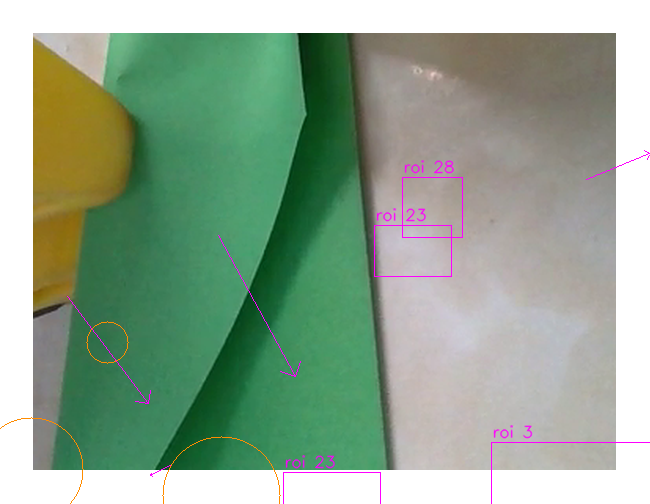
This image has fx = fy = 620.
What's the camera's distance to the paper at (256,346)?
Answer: The camera sees the paper at (256,346) at a depth of 4.0 inches.
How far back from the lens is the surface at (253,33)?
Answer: Along the camera's viewing axis, the surface at (253,33) is 3.7 inches out.
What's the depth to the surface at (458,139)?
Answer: From the viewpoint of this photo, the surface at (458,139) is 3.1 inches away.
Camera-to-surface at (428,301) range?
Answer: The photo places the surface at (428,301) at a depth of 3.2 inches.
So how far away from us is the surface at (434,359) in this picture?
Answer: Along the camera's viewing axis, the surface at (434,359) is 3.2 inches out.
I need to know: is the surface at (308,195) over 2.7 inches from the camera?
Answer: Yes.
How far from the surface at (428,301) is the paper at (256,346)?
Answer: The actual distance between the paper at (256,346) and the surface at (428,301) is close to 1.3 inches.
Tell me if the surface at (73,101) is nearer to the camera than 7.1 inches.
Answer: Yes.
